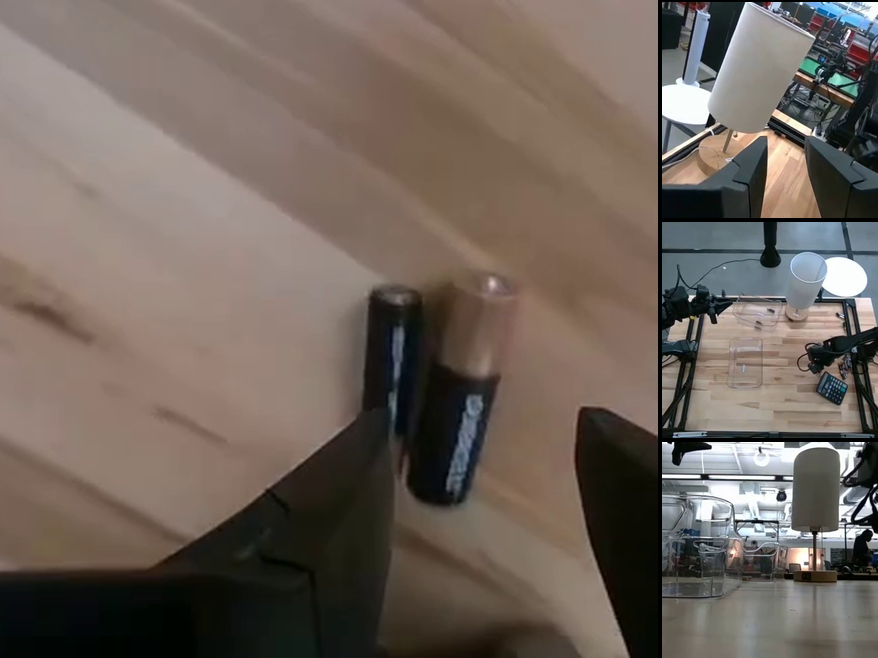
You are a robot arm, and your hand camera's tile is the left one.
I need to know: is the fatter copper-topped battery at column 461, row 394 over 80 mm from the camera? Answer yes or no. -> Yes
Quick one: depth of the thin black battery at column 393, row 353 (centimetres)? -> 13.1 cm
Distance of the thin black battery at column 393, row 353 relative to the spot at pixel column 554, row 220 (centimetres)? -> 4.1 cm
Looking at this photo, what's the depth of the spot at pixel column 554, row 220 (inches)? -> 4.7 in
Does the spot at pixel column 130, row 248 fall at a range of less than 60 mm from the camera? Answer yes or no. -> No
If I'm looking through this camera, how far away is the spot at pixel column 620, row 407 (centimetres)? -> 12.9 cm
